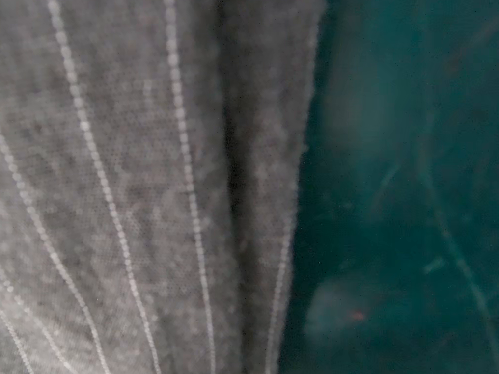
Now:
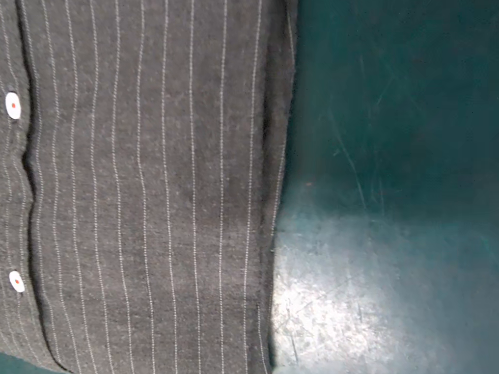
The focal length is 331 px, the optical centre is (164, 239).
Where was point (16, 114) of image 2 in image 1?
moved
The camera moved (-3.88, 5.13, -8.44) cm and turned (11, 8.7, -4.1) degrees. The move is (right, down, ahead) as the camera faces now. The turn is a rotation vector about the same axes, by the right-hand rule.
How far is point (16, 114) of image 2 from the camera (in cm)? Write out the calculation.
Match in image 1: it moved, so can't triangulate
Depth by eye ≈ 17.4 cm
